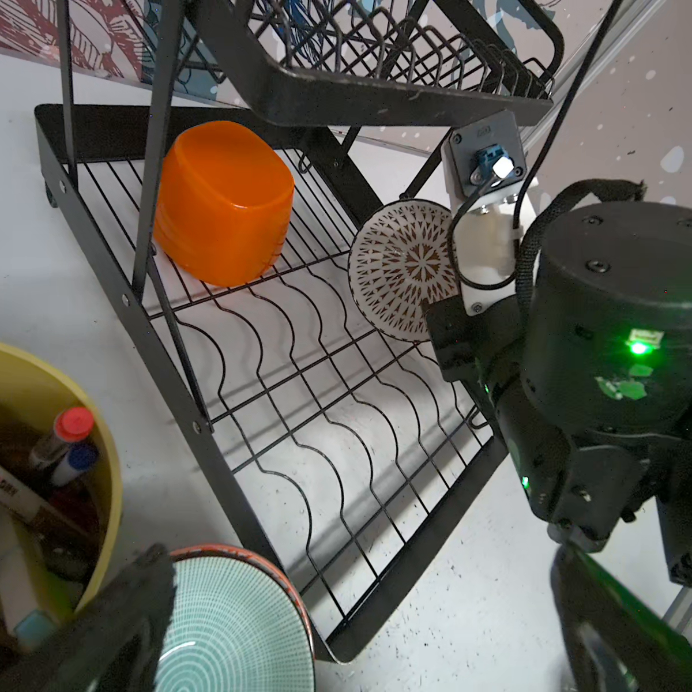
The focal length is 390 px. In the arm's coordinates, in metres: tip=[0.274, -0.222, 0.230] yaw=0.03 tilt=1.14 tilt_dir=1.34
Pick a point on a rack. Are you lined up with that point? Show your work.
Rack: at (349, 455)
Spot straight below the gripper: (216, 597)
Offset right in the image ~ 0.109 m
Offset up in the image ~ 0.105 m
Image right, in the arm's axes = (cos(yaw), sin(yaw)) = (cos(0.03), sin(0.03)) = (1.000, 0.030)
Image up, in the arm's axes = (-sin(yaw), cos(yaw)) = (-0.030, 1.000)
Move = offset right * image right + offset up * image up = 0.109 * (1.000, 0.030) + 0.105 * (-0.030, 1.000) = (0.106, 0.108) m
Goal = tip + move = (0.274, -0.222) + (0.106, 0.108) = (0.380, -0.114) m
Length of the move = sqrt(0.106**2 + 0.108**2) = 0.151 m
Lined up (within 0.02 m)? 0.151 >= 0.02, so no
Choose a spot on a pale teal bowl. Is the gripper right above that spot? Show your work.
Pale teal bowl: at (237, 638)
Spot straight below the gripper: (216, 597)
Offset right in the image ~ 0.019 m
Offset up in the image ~ -0.017 m
Image right, in the arm's axes = (cos(yaw), sin(yaw)) = (cos(0.03), sin(0.03)) = (1.000, 0.030)
Image up, in the arm's axes = (-sin(yaw), cos(yaw)) = (-0.030, 1.000)
Move = offset right * image right + offset up * image up = 0.019 * (1.000, 0.030) + (-0.017) * (-0.030, 1.000) = (0.020, -0.016) m
Goal = tip + move = (0.274, -0.222) + (0.020, -0.016) = (0.294, -0.238) m
Length of the move = sqrt(0.020**2 + (-0.016)**2) = 0.026 m
Lined up (within 0.02 m)? 0.026 >= 0.02, so no
